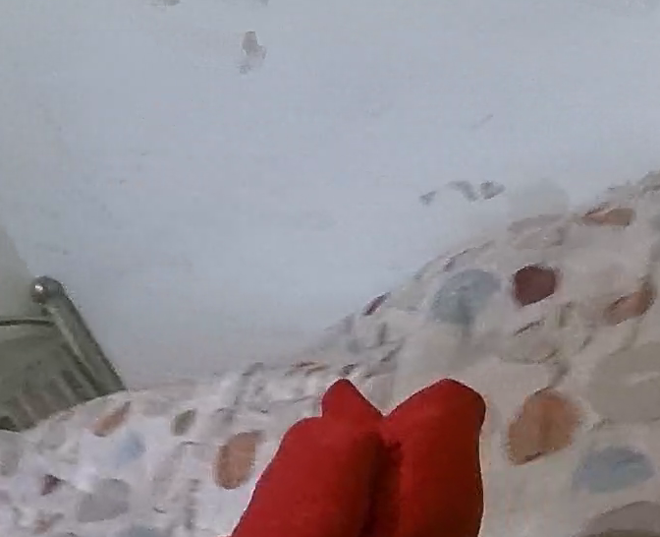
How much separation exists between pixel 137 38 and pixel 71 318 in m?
0.821

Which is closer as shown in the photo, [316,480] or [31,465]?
[316,480]

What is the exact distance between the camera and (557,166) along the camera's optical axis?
1.341 m

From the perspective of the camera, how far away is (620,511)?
366mm

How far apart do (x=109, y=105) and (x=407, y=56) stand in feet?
2.479

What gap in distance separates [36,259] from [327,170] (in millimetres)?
972

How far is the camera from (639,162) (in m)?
1.265

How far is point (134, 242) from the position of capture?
1845 millimetres

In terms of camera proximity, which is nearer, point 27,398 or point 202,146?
point 202,146

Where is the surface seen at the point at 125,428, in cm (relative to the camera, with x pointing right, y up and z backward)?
(-24.8, -18.7, -84.8)

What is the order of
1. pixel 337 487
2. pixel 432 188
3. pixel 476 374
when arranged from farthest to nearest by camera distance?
pixel 432 188, pixel 476 374, pixel 337 487

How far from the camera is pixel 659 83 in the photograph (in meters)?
1.202

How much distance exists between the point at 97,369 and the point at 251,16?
3.542 ft

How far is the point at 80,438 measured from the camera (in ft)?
2.934

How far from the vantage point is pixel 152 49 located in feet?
5.327

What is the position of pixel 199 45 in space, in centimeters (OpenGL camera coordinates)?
(-28.0, 50.5, -157.4)

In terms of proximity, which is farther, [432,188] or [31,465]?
[432,188]

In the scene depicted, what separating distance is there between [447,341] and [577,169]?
84.7 centimetres

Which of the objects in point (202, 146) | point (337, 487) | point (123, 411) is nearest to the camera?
point (337, 487)

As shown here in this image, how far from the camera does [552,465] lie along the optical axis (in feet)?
1.415

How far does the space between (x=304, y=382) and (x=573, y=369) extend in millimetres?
283

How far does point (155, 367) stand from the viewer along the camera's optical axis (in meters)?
1.967

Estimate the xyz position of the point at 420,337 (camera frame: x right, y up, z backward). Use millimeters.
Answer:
(77, -58, -618)
